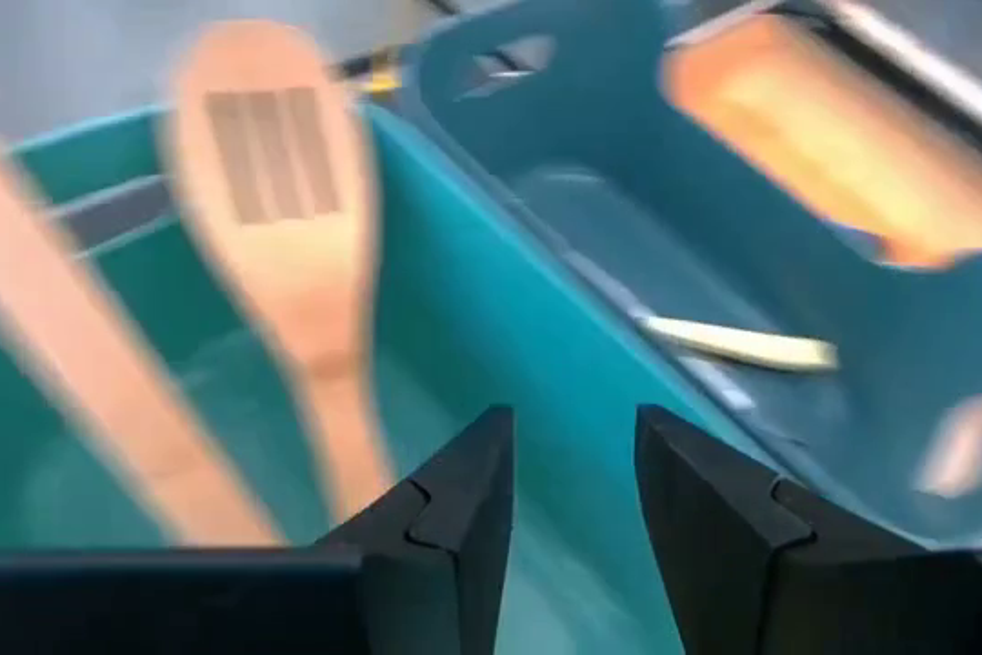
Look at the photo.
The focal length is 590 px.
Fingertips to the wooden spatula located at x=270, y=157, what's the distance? The gap is 144 mm.
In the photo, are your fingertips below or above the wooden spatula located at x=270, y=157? In the photo, the fingertips are below the wooden spatula located at x=270, y=157.
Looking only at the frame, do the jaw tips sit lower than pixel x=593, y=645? No.
